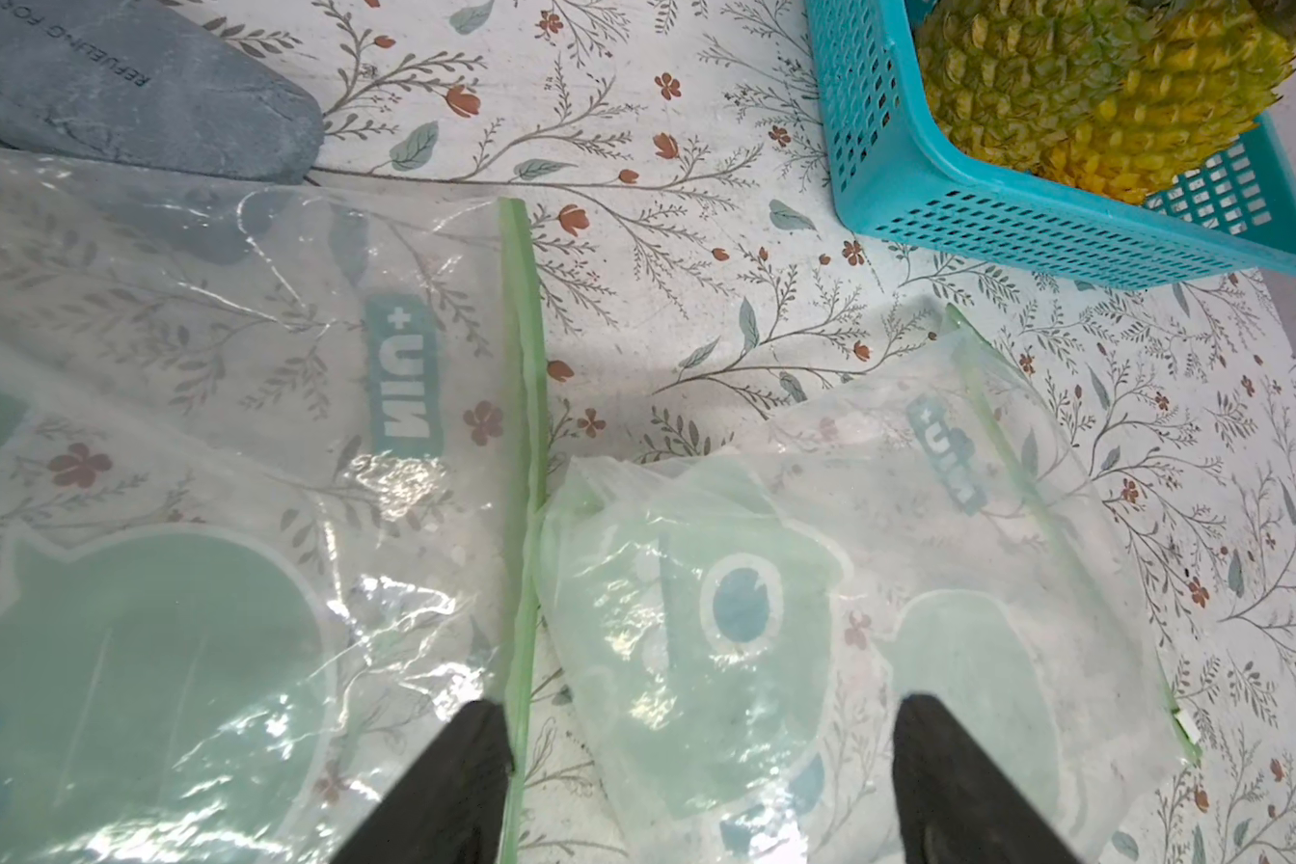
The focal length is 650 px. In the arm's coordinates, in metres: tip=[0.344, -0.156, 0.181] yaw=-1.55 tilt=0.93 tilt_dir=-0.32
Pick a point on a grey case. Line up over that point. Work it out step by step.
Grey case: pixel (36, 42)
Where the gripper would land: (529, 683)
Gap right in the image ≈ -0.186 m
Gap up in the image ≈ 0.187 m
Image right, in the arm's axes = (cos(yaw), sin(yaw)) = (cos(-1.55), sin(-1.55)) = (0.021, -1.000)
Image up, in the arm's axes = (-sin(yaw), cos(yaw)) = (1.000, 0.021)
Move = gap right × image right + gap up × image up = -0.186 × (0.021, -1.000) + 0.187 × (1.000, 0.021) = (0.183, 0.190) m
Target = tip + move = (0.344, -0.156) + (0.183, 0.190) = (0.527, 0.034) m
Length of the move = √(0.183² + 0.190²) = 0.264 m
Lined up to begin with (within 0.02 m)? 0.264 ≥ 0.02, so no
